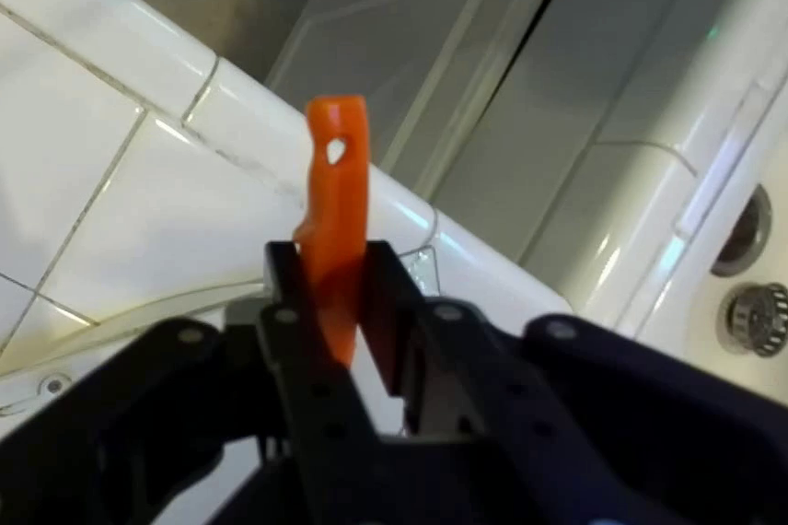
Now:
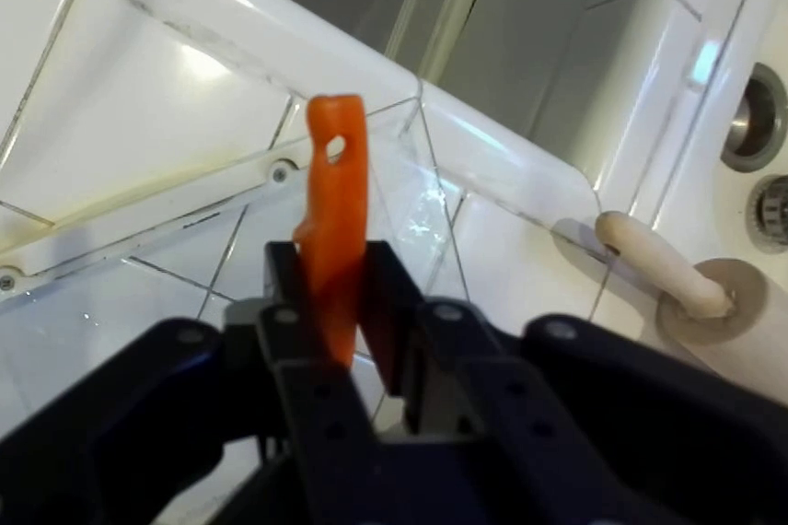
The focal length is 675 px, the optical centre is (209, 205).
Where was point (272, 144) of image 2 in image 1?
hidden
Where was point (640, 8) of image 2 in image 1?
[640, 159]
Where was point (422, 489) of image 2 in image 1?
on the gripper
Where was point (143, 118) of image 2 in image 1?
[185, 235]
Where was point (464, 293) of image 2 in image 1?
hidden
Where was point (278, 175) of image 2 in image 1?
hidden
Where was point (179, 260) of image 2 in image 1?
hidden
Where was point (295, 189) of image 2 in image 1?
hidden
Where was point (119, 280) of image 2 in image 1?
hidden
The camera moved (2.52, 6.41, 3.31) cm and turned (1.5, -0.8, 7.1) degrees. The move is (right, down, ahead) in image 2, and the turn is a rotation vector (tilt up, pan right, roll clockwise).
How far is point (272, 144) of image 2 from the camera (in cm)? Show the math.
Match in image 1: hidden, so can't triangulate
Estimated depth ≈ 32.4 cm
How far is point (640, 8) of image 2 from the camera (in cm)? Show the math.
Match in image 1: (640, 159)
Lens distortion: small
Corrected for the turn = (640, 159) rotated by (-1.5, 0.8, -7.1) degrees = (644, 123)
Shift in y = 123 - 8 = 115 px
Pixels from centre = 123 - 205 = -82 px
Depth = (focal length · move down - pixels from centre · move ahead) / shift = (675 · 6.41 - (-82) · 3.31) / 115 = (4326.75 - (-271.42)) / 115 = 4598.17 / 115 = 40.0 cm
